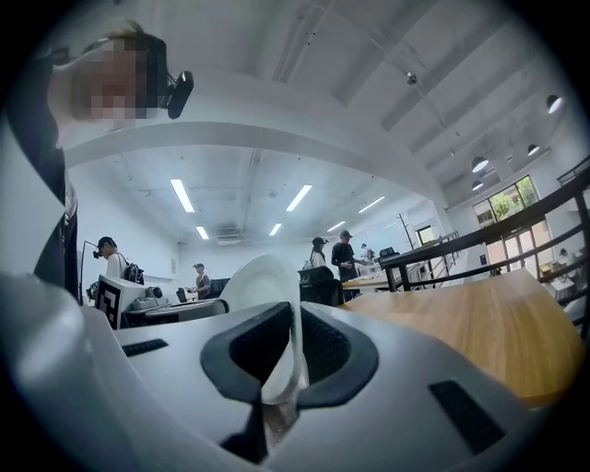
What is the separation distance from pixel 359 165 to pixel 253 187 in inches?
113.06

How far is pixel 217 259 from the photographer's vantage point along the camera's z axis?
221.79 inches

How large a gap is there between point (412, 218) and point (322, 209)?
3976 millimetres

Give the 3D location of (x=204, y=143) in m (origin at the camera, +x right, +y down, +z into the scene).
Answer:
(-0.771, -0.782, 0.943)

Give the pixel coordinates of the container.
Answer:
[267, 286]

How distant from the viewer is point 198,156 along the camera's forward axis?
7.311 ft

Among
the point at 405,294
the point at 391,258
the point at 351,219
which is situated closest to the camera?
the point at 405,294

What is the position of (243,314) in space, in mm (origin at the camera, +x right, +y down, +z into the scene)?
(-34, 55, 84)

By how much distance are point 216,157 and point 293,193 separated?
2.62 meters

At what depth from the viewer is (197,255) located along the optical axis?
5.36m

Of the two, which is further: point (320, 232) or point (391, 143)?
point (320, 232)

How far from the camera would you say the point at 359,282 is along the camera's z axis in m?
1.87

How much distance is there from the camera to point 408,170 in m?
2.35

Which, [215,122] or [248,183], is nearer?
[215,122]

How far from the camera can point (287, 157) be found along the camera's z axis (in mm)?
3038

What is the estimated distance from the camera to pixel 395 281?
1.15 metres

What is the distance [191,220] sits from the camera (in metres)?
4.28

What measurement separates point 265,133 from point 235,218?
14.546 feet
